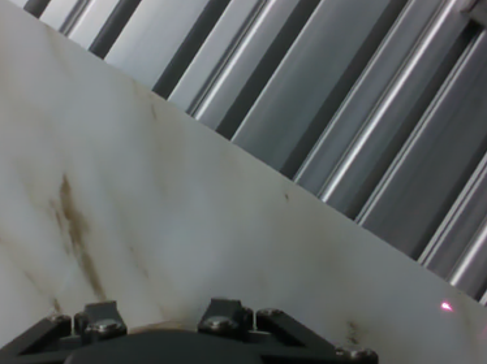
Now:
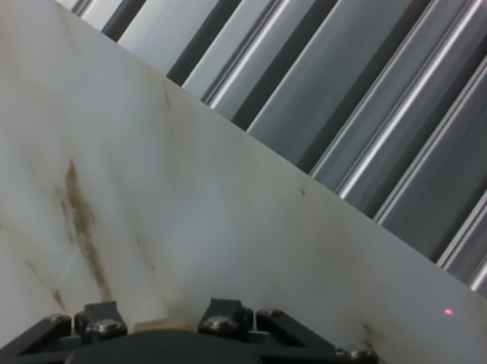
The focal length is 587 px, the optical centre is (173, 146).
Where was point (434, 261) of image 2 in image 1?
[414, 259]
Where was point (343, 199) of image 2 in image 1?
[325, 202]
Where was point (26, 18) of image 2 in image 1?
[15, 39]
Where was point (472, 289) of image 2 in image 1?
[451, 284]
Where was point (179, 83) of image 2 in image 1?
[164, 96]
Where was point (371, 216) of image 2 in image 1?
[353, 218]
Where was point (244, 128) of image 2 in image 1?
[228, 137]
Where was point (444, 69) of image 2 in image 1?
[419, 73]
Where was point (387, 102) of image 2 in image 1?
[365, 106]
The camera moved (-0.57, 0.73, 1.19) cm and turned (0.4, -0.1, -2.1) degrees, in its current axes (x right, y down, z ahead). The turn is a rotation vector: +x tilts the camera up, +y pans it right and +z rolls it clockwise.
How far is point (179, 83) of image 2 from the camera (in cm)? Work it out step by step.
Same point in image 1: (164, 96)
Lens distortion: small
With the camera's turn undone = (164, 96) rotated by (-0.4, 0.1, 2.1) degrees = (167, 100)
Shift in y = 100 - 83 = 17 px
Pixels from centre = 100 - 146 = -46 px
Depth = (focal length * move down - pixels from centre * move ahead) / shift = (587 * 0.73 - (-46) * 1.19) / 17 = (428.51 - (-54.74)) / 17 = 483.25 / 17 = 28.4 cm
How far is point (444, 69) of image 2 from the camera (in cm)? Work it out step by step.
Same point in image 1: (419, 73)
Lens distortion: small
With the camera's turn undone = (419, 73) rotated by (-0.4, 0.1, 2.1) degrees = (422, 86)
Shift in x = 422 - 444 = -22 px
Pixels from centre = 422 - 173 = 249 px
Depth = (focal length * move right - pixels from centre * move ahead) / shift = (587 * (-0.57) - 249 * 1.19) / (-22) = (-334.59 - 296.31) / (-22) = -630.9 / (-22) = 28.7 cm
